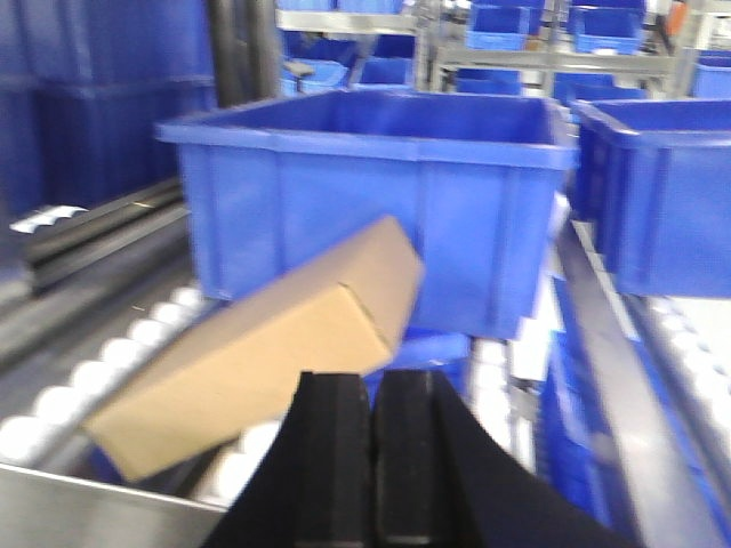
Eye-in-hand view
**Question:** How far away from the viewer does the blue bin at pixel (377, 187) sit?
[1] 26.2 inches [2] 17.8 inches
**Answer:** [2] 17.8 inches

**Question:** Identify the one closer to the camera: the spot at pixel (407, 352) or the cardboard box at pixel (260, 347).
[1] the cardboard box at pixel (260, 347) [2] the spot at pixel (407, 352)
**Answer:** [1] the cardboard box at pixel (260, 347)

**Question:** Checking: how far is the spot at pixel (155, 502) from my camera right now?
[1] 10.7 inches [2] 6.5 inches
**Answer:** [1] 10.7 inches

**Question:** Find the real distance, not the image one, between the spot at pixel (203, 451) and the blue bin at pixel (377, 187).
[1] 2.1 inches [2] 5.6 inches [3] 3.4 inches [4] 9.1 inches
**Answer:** [4] 9.1 inches

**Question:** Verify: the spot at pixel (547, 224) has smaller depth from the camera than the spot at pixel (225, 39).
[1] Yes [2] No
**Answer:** [1] Yes

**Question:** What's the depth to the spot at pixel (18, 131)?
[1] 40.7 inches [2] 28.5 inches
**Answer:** [2] 28.5 inches

